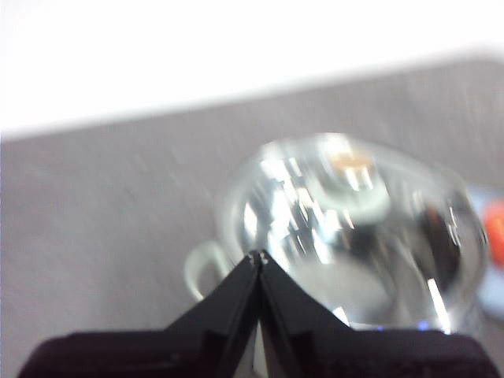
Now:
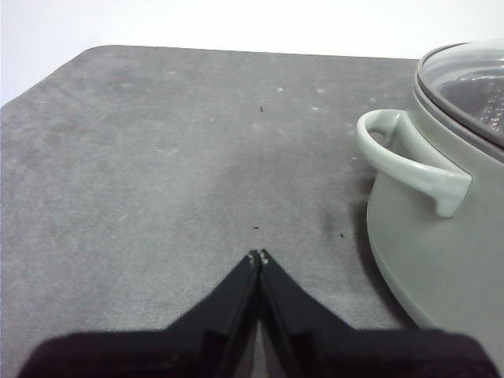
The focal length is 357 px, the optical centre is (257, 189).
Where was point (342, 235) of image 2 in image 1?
hidden
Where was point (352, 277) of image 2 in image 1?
hidden
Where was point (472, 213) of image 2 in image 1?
hidden
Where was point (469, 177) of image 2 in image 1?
hidden
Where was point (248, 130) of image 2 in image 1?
[125, 225]
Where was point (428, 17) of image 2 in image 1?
[254, 69]
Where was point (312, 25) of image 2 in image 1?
[160, 93]
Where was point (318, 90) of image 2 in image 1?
[178, 161]
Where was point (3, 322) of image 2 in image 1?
out of view
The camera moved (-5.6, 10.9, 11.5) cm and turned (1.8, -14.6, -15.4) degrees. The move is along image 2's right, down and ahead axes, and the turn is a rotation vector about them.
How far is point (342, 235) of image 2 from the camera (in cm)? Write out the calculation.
Same point in image 1: hidden, so can't triangulate
Estimated depth ≈ 29.9 cm
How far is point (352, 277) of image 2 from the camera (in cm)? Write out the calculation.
Same point in image 1: hidden, so can't triangulate
Estimated depth ≈ 26.3 cm
